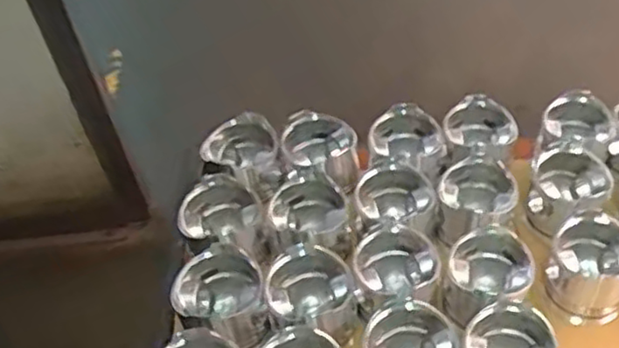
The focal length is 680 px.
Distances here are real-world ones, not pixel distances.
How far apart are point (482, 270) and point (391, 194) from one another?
0.474 ft

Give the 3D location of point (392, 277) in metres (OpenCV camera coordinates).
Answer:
(0.092, 0.113, 0.726)

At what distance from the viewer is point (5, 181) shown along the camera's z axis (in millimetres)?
1658

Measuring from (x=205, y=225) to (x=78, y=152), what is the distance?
91.4 cm

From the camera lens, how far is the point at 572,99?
0.83 metres

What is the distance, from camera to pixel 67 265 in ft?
6.06

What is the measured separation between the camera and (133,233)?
1776 mm

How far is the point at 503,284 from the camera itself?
66.7 centimetres

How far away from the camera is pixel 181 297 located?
69.4 centimetres

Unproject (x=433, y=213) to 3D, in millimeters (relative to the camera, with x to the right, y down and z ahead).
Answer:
(142, 46, 759)

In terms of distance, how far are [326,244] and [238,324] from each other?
127mm

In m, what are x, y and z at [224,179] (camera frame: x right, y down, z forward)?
(-0.091, 0.010, 0.791)

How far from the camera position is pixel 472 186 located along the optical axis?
79.3 centimetres

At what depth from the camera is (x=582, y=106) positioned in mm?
816

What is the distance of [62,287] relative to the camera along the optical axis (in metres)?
1.92
